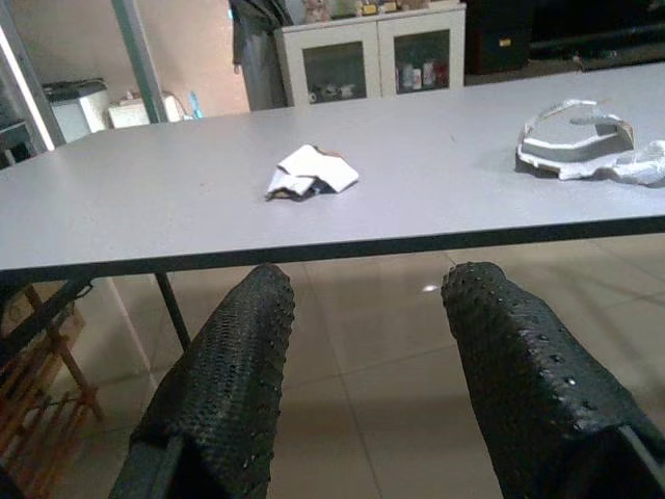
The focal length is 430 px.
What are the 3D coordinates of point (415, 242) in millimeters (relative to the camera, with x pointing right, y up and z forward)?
(60, 4, 328)

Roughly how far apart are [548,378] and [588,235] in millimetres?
307

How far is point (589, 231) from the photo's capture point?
12.58 inches

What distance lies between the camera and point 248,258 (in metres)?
0.341

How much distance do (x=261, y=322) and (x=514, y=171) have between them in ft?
1.329

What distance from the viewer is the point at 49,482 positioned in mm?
887

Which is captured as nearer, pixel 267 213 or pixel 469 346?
pixel 469 346

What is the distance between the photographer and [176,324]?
3.808ft

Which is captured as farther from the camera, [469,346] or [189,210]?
[189,210]

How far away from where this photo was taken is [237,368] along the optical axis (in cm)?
6.5

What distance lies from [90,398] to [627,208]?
1.152 meters

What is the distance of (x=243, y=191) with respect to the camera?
0.463 meters

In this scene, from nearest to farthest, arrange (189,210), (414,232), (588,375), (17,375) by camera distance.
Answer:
(588,375) < (414,232) < (189,210) < (17,375)

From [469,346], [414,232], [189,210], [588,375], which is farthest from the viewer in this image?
[189,210]

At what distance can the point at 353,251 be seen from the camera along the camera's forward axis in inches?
13.14

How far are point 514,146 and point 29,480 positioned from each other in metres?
1.066

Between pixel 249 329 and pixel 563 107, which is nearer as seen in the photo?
pixel 249 329

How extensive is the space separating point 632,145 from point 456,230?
0.662 ft

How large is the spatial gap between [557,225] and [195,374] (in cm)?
31.9

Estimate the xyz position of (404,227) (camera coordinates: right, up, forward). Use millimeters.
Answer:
(54, 17, 342)

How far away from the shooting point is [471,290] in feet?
0.294

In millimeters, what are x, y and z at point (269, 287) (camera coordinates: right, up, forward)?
(-14, -8, 89)

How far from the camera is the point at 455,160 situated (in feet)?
1.540
